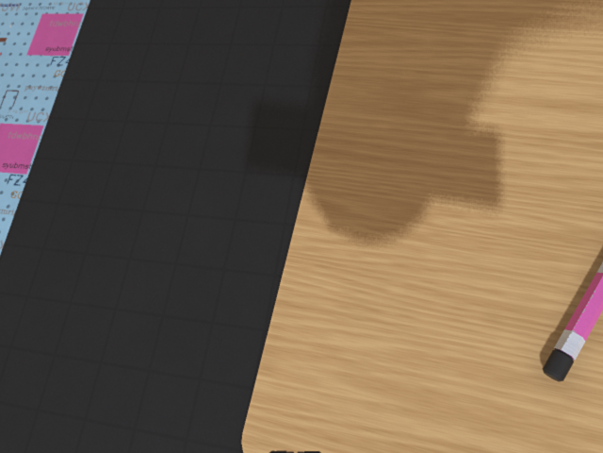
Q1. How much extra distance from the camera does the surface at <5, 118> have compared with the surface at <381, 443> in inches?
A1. 39.9

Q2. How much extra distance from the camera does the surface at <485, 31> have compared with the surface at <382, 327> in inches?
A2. 1.4

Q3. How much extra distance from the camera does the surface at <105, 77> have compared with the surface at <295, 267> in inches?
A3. 2.5

